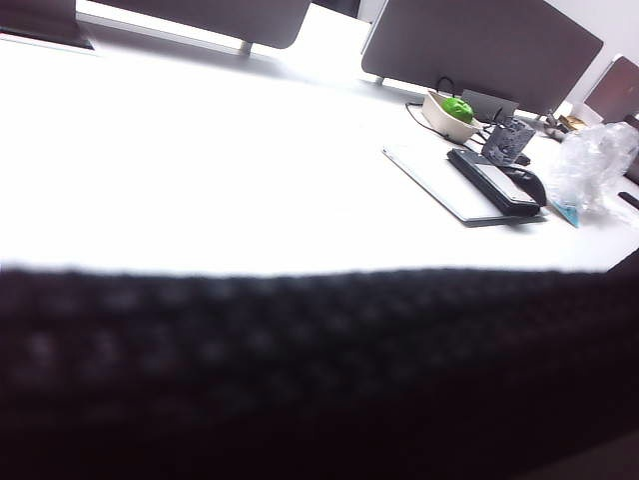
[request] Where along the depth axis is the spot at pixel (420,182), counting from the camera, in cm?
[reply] 74.3 centimeters
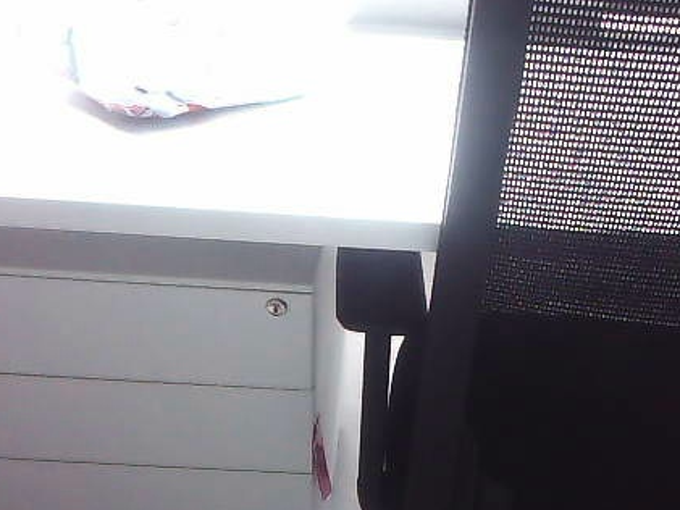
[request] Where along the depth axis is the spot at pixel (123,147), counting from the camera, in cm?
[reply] 63.6 centimeters
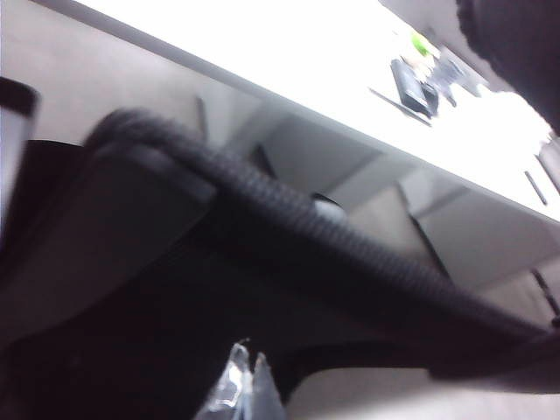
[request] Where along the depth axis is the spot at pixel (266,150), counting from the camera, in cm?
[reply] 186.1 centimeters
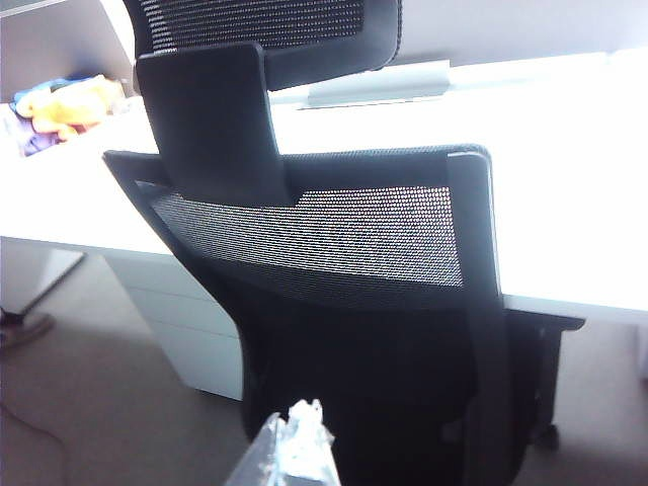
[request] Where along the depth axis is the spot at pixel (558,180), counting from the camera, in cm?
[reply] 68.5 centimeters
